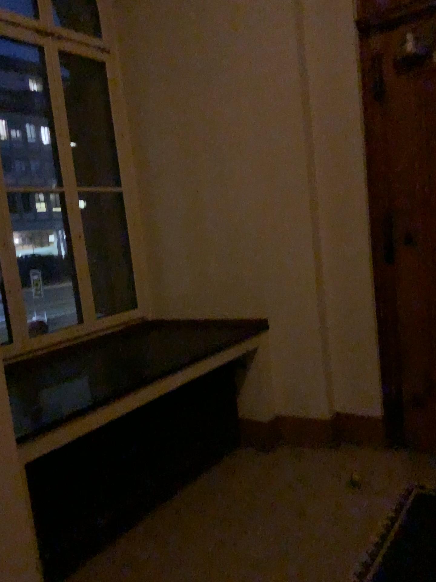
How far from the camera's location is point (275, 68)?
3250mm

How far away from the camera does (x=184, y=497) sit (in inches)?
117

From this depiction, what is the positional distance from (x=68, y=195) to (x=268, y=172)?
1.38 metres

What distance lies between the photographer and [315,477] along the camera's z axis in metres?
3.04

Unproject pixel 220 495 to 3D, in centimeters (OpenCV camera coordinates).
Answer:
(2, 129, 295)

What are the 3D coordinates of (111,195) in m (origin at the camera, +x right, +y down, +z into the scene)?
(-0.86, -0.72, 3.91)

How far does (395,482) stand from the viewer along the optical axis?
2.91m

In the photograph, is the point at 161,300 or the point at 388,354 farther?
the point at 161,300

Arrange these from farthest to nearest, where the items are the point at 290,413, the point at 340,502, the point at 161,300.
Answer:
the point at 161,300 > the point at 290,413 > the point at 340,502

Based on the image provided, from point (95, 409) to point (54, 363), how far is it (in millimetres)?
1079

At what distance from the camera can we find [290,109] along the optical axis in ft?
10.6

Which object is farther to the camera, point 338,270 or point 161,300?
point 161,300

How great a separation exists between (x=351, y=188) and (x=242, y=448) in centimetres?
200

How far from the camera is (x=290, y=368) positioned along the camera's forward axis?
3.53 m

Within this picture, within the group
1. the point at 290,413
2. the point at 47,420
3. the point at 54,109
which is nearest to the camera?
the point at 47,420

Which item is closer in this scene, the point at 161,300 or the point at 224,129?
the point at 224,129

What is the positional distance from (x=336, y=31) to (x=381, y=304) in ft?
6.01

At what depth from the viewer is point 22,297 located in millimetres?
3070

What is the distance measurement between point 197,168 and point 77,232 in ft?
3.38

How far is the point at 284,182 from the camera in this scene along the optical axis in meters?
3.34

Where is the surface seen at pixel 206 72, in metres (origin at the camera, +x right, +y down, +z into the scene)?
(-0.07, -1.53, 3.49)

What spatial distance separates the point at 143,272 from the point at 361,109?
6.64 feet

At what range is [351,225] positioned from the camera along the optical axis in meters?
3.30
